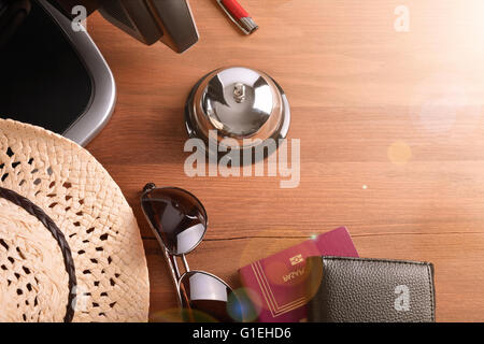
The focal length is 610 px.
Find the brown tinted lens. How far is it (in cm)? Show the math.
Location: (175, 217)
Edges: (153, 189), (196, 245)
Size in the image = √((196 − 153)² + (245 − 189)²) = 71 px
Actual size ≈ 5.4 cm
Distance = focal length × actual size / size in the image = 610 × 5.4 / 71 = 46.4 cm
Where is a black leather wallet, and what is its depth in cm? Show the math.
Location: (371, 290)
Edges: (316, 289), (433, 292)
Size in the image = √((433 − 316)² + (292 − 289)²) = 117 px
Actual size ≈ 8.7 cm
Distance = focal length × actual size / size in the image = 610 × 8.7 / 117 = 45.4 cm
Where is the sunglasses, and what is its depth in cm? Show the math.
Location: (180, 242)
Edges: (152, 183), (218, 320)
Size in the image = √((218 − 152)² + (320 − 183)²) = 152 px
Actual size ≈ 11.7 cm
Distance = focal length × actual size / size in the image = 610 × 11.7 / 152 = 47.0 cm
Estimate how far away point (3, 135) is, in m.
0.44
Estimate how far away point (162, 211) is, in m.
0.47
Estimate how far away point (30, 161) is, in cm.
44.4
